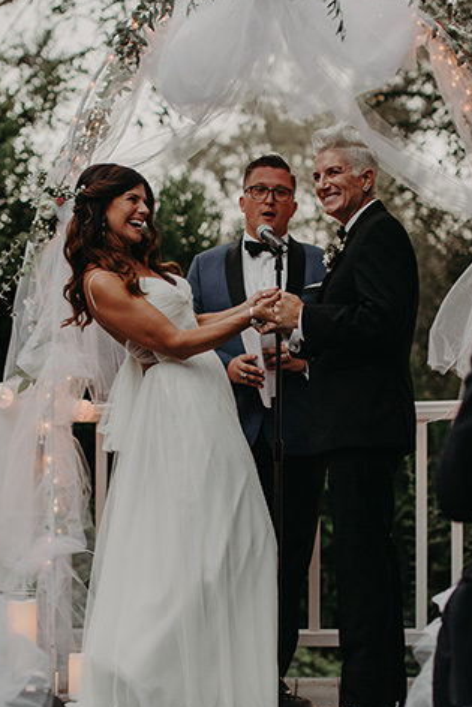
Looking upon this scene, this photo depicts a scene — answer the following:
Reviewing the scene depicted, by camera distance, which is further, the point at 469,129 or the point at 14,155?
the point at 14,155

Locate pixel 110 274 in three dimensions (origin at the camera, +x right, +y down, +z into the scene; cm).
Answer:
(-39, -25, 338)

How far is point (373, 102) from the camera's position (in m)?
8.37

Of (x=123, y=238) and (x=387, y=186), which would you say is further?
(x=387, y=186)

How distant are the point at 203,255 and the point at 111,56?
2.57 ft

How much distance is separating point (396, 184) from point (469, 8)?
1.82m

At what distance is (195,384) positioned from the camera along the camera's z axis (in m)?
3.50

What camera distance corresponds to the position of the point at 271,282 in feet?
12.8

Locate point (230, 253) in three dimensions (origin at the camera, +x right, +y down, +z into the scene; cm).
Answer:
(-2, -36, 395)

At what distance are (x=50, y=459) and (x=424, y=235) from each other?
7462 mm

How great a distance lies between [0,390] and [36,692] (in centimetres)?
174

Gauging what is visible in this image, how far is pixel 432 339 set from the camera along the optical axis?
363 cm

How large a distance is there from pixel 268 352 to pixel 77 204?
2.69 feet

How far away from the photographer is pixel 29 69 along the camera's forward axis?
9325 millimetres

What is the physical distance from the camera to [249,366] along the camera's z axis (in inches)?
146

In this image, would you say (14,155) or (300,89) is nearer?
(300,89)

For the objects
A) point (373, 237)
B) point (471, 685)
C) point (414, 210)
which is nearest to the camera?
point (471, 685)

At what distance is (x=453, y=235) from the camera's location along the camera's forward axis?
33.5 feet

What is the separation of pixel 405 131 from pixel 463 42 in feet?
17.2

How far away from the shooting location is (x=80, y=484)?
375 centimetres

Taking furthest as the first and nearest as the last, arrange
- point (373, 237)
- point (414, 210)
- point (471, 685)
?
point (414, 210) → point (373, 237) → point (471, 685)

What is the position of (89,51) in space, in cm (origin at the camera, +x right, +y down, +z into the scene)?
(-113, -233, 833)

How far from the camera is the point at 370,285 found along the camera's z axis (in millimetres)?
3235
